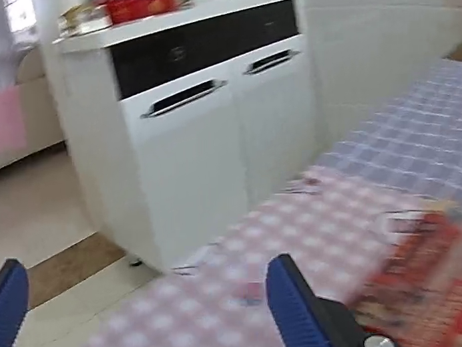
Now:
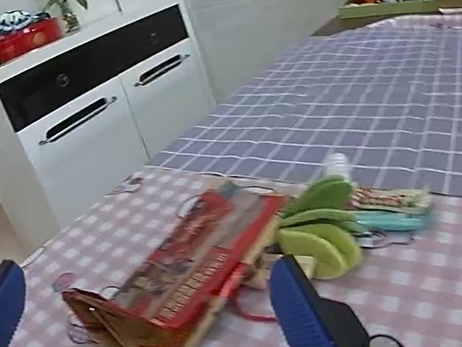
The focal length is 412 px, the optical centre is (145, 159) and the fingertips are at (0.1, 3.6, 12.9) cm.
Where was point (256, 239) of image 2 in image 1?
out of view
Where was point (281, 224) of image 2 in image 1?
out of view
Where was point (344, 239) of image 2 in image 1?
out of view
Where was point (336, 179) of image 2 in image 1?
out of view
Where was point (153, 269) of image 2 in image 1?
[385, 295]
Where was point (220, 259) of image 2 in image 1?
out of view
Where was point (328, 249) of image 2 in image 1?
out of view
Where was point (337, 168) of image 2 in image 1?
out of view
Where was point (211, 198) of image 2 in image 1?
[437, 221]
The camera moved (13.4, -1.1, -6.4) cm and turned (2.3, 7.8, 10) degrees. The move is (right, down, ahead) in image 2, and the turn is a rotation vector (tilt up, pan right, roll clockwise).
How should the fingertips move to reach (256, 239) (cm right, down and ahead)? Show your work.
Same point in image 1: out of view, so can't triangulate
Depth ≈ 28.6 cm
Right of the camera ≈ 8.0 cm
Down from the camera ≈ 5.8 cm
From the fingertips = (right, down, depth) - fingertips = (8.0, 5.8, 28.6) - (0.1, 3.6, 12.9) = (7.9, 2.2, 15.7) cm
Is that point where the fingertips would close? no
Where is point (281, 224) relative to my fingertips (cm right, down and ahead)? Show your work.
Same point in image 1: out of view, so can't triangulate
Depth ≈ 28.8 cm
Right of the camera ≈ 10.0 cm
Down from the camera ≈ 4.8 cm
From the fingertips = (right, down, depth) - fingertips = (10.0, 4.8, 28.8) - (0.1, 3.6, 12.9) = (9.9, 1.2, 15.9) cm
Is that point where the fingertips would close? no
